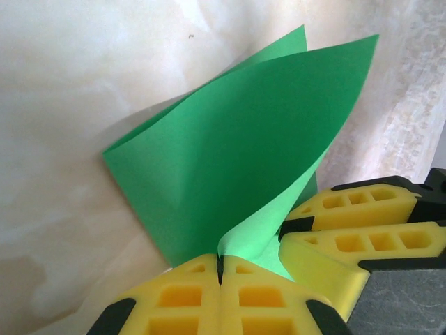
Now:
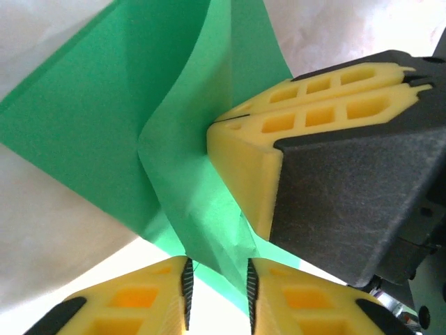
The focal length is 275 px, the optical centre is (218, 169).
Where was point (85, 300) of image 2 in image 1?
on the gripper
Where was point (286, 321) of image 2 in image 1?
on the gripper
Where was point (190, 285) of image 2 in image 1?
on the gripper
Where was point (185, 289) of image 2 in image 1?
on the gripper
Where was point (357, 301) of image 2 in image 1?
on the gripper
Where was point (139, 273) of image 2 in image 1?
on the gripper
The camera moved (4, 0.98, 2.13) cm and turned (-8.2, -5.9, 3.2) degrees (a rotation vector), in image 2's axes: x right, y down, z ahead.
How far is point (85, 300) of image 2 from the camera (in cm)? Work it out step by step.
Match in image 1: it moves with the camera, so can't triangulate
Estimated depth: about 6.2 cm
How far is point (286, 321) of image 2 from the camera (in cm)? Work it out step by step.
Match in image 1: it moves with the camera, so can't triangulate
Estimated depth: about 5.5 cm
